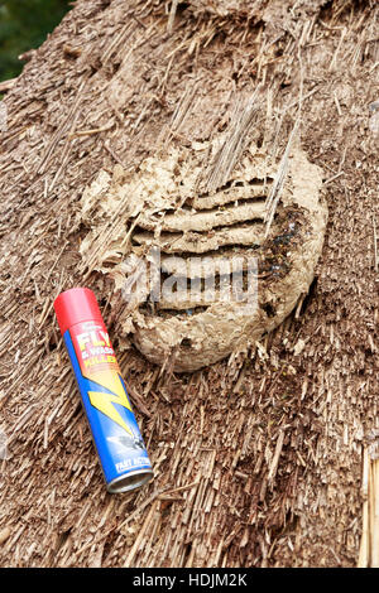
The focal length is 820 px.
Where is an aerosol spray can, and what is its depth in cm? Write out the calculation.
Position in the image: (102, 391)
Endpoints: (70, 290), (133, 487)
Apparent span = sqrt((133 - 70)**2 + (487 - 290)**2) = 207 px
True span ~ 23.7 cm
Depth = focal length * true span / apparent span = 820 * 23.7 / 207 = 93.9 cm
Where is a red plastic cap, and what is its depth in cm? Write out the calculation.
Position in the image: (76, 308)
Endpoints: (56, 314), (96, 300)
Apparent span = sqrt((96 - 56)**2 + (314 - 300)**2) = 42 px
True span ~ 5.1 cm
Depth = focal length * true span / apparent span = 820 * 5.1 / 42 = 99.6 cm
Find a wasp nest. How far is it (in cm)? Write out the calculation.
Position in the image: (200, 249)
Endpoints: (86, 266), (326, 213)
Apparent span = sqrt((326 - 86)**2 + (266 - 213)**2) = 246 px
True span ~ 30.6 cm
Depth = focal length * true span / apparent span = 820 * 30.6 / 246 = 102.0 cm
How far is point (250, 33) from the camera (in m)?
1.21
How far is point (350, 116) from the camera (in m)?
1.11
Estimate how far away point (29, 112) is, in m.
1.19
